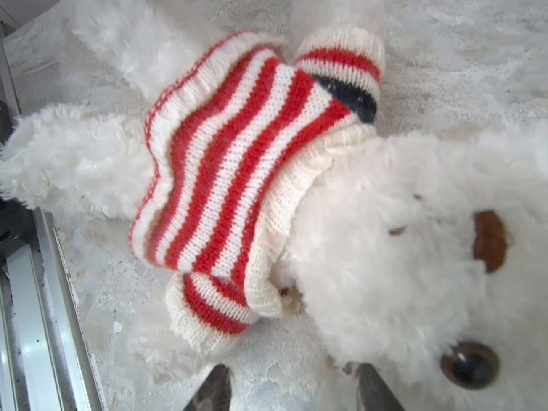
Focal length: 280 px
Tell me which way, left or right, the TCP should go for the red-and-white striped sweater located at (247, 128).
It's left for the red-and-white striped sweater located at (247, 128).

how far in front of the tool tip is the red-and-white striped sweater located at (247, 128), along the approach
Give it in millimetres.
Estimated 66 millimetres.

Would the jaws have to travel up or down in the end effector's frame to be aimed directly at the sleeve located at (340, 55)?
For pointing at the sleeve located at (340, 55), the required vertical shift in gripper coordinates is up.

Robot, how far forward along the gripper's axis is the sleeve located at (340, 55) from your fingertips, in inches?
About 3.5 inches along the axis.

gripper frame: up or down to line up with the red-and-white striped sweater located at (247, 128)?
To aim directly at the red-and-white striped sweater located at (247, 128), the end effector must shift, in its own frame, up.

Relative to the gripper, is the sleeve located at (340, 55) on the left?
No

